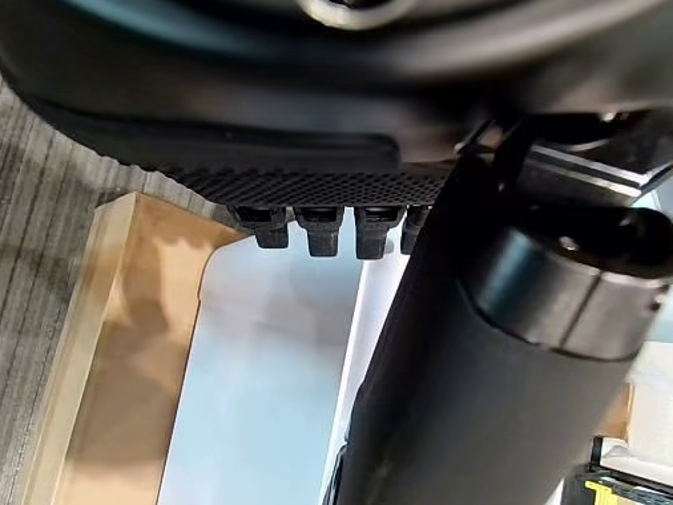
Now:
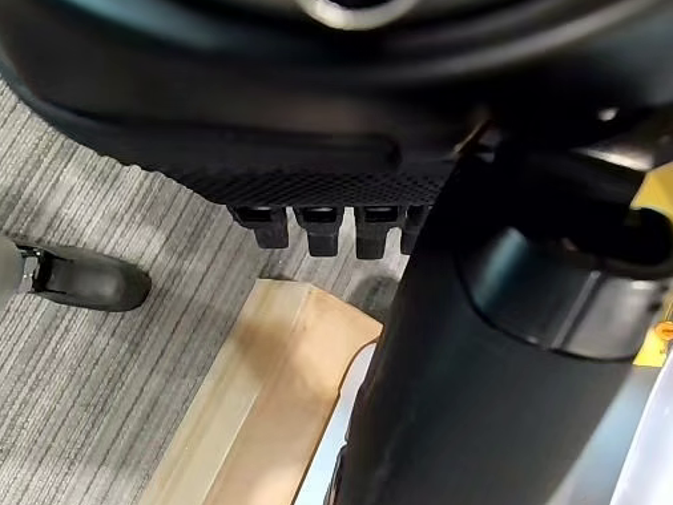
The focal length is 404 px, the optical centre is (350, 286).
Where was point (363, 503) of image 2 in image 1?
on the gripper
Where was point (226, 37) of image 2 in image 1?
on the gripper
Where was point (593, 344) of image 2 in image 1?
on the gripper
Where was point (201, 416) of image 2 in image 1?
[64, 356]
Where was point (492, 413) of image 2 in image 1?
on the gripper
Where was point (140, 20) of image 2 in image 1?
on the gripper
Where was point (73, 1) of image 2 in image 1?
on the gripper
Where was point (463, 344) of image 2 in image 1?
on the gripper
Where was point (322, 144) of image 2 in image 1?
on the gripper
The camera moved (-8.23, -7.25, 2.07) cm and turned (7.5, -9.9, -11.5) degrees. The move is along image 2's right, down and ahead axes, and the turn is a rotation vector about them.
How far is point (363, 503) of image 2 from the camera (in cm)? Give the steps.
In image 1: it moves with the camera, so can't triangulate
Depth ~ 8.1 cm
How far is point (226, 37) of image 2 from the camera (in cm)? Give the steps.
In image 1: it moves with the camera, so can't triangulate
Depth ~ 4.6 cm
